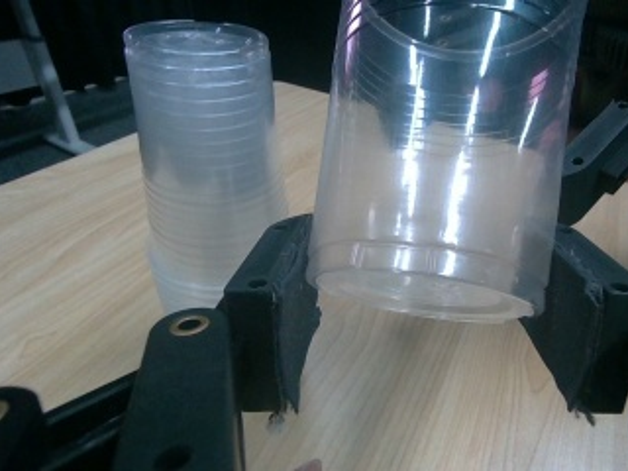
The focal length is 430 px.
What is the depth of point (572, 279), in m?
0.081
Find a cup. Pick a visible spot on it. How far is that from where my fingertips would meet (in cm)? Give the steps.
Where the fingertips would meet: at (415, 264), depth ≈ 11.4 cm
Cup: at (456, 71), depth ≈ 7.6 cm
Forward = object depth - fingertip depth = 7.6 - 11.4 = -3.8 cm
Right of the fingertips ≈ 0.4 cm
Down from the fingertips ≈ -3.7 cm
Distance = sqrt(forward^2 + right^2 + down^2) = sqrt((-3.8)^2 + 0.4^2 + (-3.7)^2) = 5.3 cm
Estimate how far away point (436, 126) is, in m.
0.076
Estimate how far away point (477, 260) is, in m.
0.075
